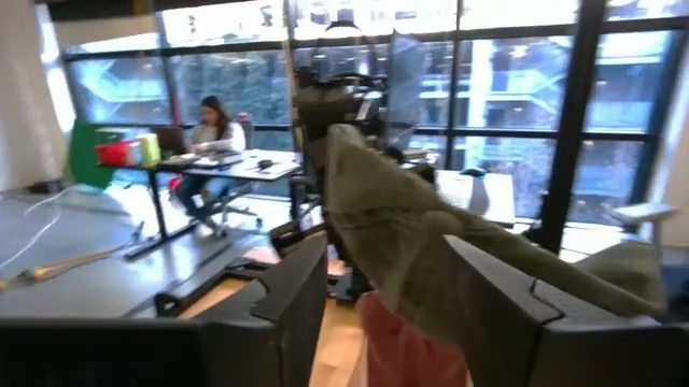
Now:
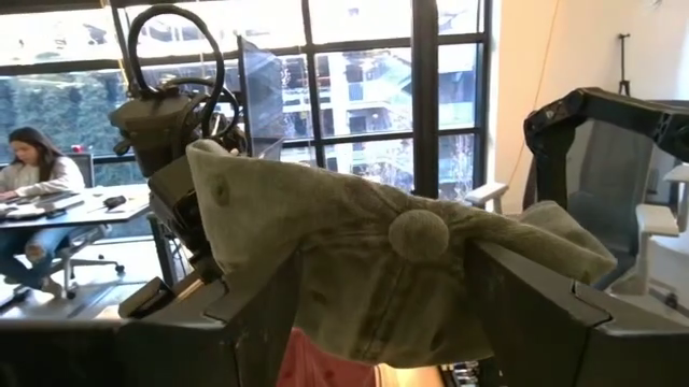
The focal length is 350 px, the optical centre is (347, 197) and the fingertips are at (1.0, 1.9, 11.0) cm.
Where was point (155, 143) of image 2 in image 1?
[320, 122]
